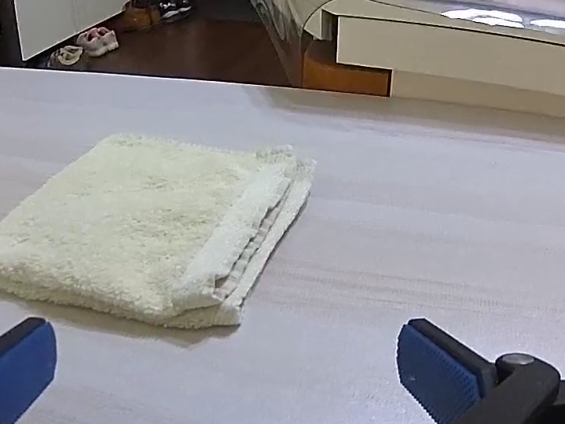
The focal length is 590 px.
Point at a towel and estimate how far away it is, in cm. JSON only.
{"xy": [154, 230], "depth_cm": 27.6}
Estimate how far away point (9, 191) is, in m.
0.351
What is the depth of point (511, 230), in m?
0.296
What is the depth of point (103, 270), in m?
0.251
